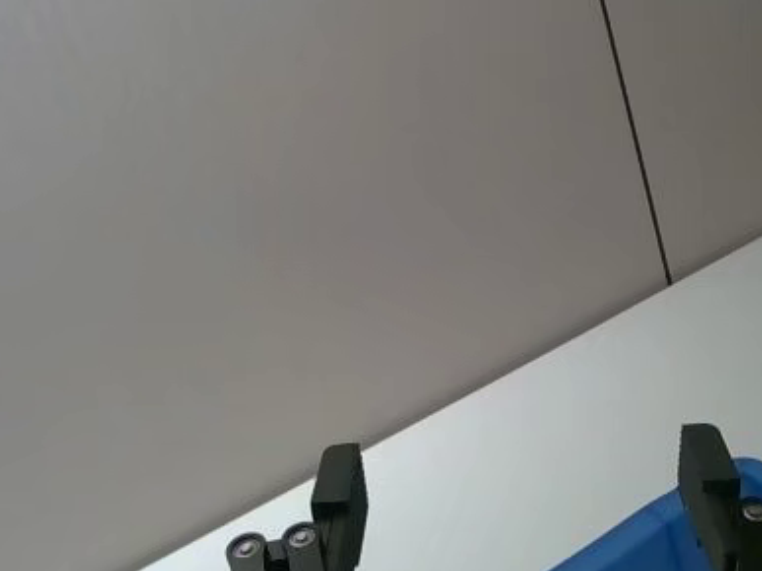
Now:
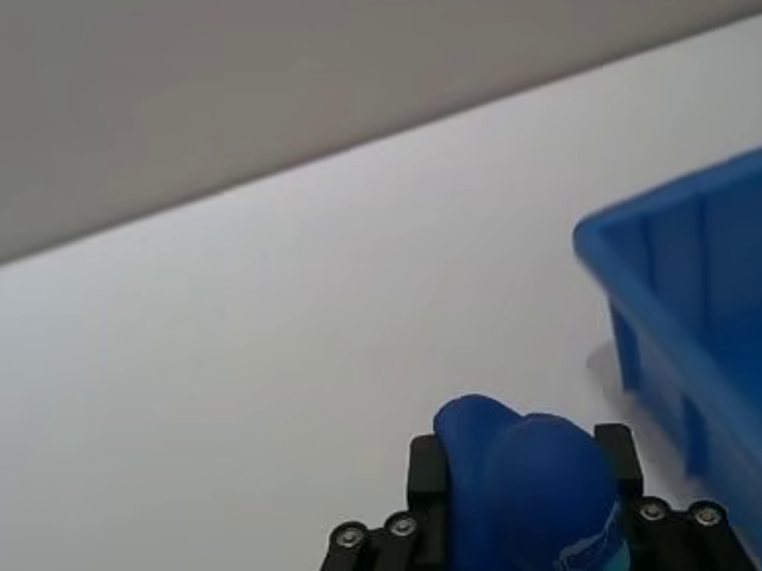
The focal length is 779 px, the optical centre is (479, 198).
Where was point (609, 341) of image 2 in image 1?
out of view
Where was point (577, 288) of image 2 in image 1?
out of view
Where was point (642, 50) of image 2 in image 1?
[498, 375]
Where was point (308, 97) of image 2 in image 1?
[166, 488]
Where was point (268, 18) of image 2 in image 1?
[119, 422]
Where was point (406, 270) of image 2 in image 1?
out of view
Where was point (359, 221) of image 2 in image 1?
out of view
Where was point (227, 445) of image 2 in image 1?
out of view
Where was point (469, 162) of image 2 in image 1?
hidden
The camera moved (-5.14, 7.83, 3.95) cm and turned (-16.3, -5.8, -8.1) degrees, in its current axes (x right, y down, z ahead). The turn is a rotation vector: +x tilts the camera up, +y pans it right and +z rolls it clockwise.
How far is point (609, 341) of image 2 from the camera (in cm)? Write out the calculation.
In image 1: out of view, so can't triangulate
Depth by eye ≈ 32.9 cm
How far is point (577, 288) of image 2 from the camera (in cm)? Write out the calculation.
In image 1: out of view, so can't triangulate
Depth by eye ≈ 36.0 cm
